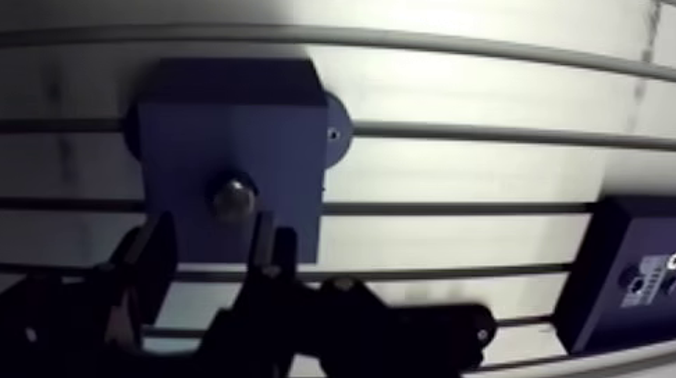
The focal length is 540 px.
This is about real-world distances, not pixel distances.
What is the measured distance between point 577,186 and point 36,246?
1.142 feet

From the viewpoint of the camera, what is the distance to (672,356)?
0.446 metres

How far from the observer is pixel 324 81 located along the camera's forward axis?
0.886ft

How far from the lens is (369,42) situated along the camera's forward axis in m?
0.269

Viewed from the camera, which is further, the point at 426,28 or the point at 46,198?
the point at 46,198

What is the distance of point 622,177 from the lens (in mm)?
327

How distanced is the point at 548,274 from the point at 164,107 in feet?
0.951

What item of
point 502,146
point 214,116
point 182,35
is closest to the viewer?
point 214,116

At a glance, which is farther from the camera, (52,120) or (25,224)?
(25,224)

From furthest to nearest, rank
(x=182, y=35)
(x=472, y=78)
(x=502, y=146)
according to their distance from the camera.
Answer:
(x=502, y=146), (x=472, y=78), (x=182, y=35)

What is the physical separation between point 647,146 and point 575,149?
0.220 ft

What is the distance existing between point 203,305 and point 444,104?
19.3 centimetres

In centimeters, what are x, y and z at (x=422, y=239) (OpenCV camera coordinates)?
(5.2, 3.1, 32.8)

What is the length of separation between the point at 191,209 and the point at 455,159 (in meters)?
0.157

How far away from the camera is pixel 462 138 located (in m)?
0.299

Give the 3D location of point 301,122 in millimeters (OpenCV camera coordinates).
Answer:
(-14, -25, 205)

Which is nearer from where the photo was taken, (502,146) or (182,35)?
(182,35)

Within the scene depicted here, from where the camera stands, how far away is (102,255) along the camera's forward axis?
302mm

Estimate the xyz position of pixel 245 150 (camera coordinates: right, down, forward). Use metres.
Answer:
(-0.036, -0.015, 0.207)

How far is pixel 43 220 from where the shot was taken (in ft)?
0.936

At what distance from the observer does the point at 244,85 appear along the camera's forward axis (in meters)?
0.219

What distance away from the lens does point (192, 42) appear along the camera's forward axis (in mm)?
251
